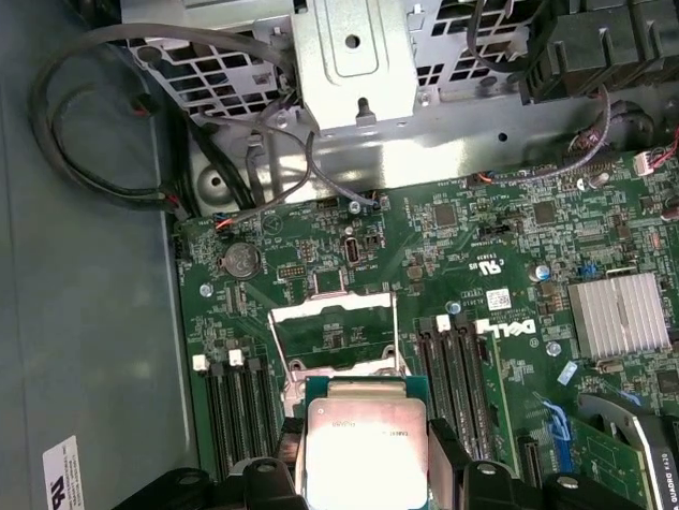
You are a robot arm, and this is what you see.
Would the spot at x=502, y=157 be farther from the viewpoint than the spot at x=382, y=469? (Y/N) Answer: Y
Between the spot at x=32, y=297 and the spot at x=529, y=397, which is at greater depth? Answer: the spot at x=529, y=397
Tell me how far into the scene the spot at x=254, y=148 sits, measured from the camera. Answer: approximately 28 cm
